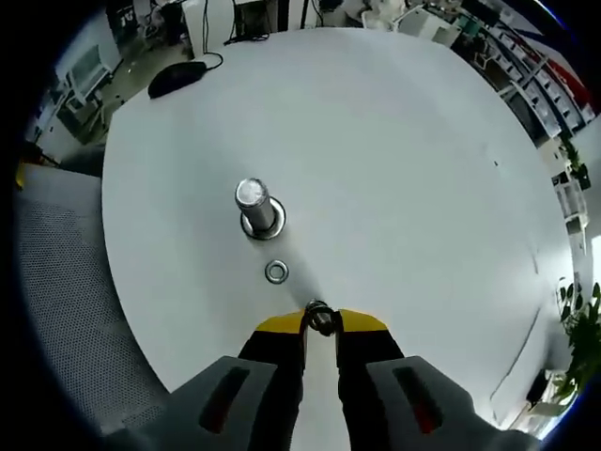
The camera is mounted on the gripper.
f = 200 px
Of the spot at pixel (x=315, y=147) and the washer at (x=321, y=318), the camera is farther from the spot at pixel (x=315, y=147).
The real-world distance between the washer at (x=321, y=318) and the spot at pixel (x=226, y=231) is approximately 112mm.
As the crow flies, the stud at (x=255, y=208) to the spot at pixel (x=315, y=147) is 122mm.
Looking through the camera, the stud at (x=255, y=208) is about 111mm away.
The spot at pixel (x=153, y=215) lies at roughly 162mm from the camera.
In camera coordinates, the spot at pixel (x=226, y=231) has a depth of 168mm.
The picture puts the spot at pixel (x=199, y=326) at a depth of 142mm.
